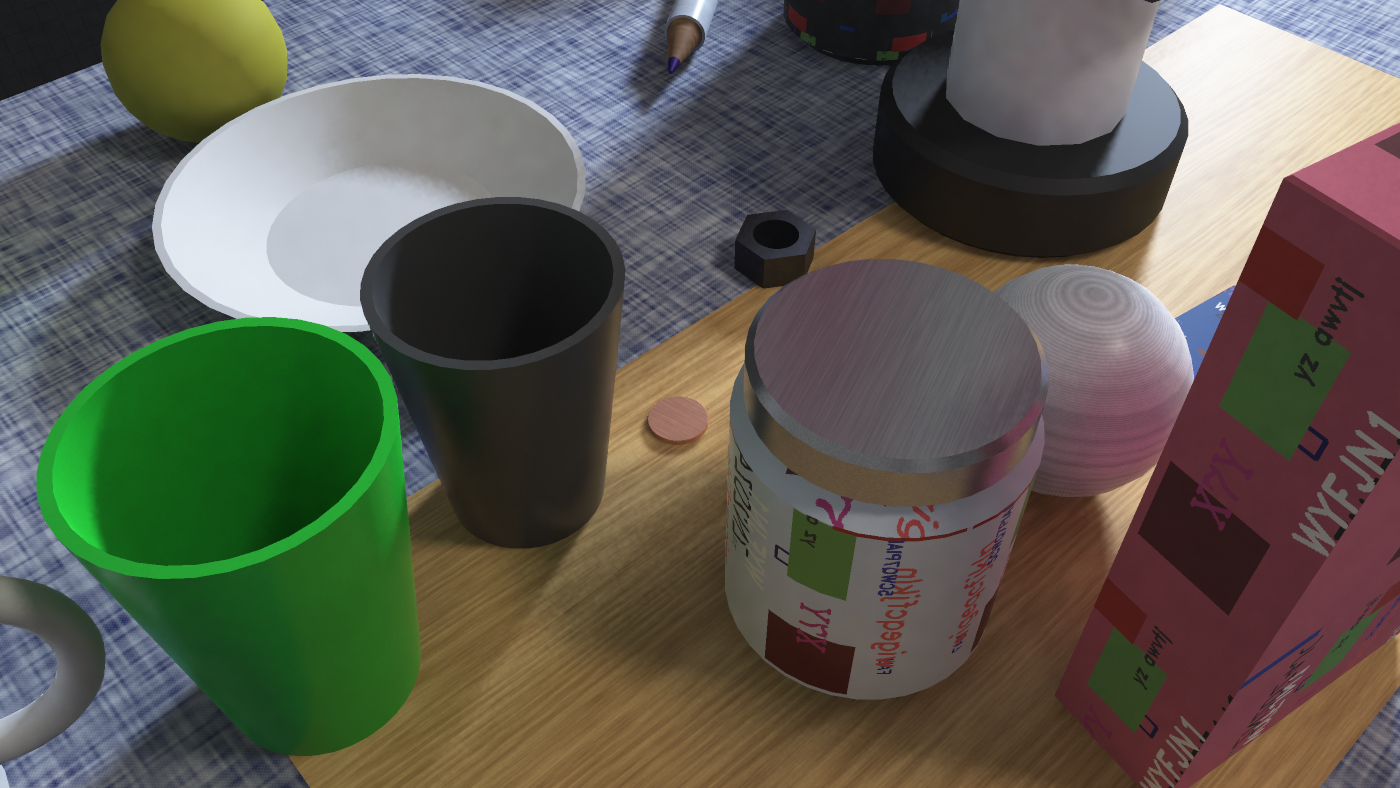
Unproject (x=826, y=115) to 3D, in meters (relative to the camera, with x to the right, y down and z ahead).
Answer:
(0.053, -0.117, 0.492)

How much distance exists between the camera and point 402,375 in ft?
0.933

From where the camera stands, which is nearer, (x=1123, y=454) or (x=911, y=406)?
(x=911, y=406)

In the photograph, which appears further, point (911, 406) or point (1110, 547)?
point (1110, 547)

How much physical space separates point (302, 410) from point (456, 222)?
6.6 cm

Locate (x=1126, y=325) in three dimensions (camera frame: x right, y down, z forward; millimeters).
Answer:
(112, -18, 308)

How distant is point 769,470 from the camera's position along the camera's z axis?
0.845 ft

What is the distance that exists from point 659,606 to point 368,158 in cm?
23.7

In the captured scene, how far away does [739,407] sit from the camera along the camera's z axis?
10.66 inches

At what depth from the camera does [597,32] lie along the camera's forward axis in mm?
538

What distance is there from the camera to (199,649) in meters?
0.244

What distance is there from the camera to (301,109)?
1.504 feet

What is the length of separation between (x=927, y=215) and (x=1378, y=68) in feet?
0.811

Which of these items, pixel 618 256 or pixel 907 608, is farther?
pixel 618 256

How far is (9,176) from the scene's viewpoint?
46.1 cm

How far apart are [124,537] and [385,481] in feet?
0.223

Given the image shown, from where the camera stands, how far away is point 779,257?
15.97 inches

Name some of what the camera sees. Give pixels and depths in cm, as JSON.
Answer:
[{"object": "cup", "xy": [239, 483], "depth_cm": 29.1}]
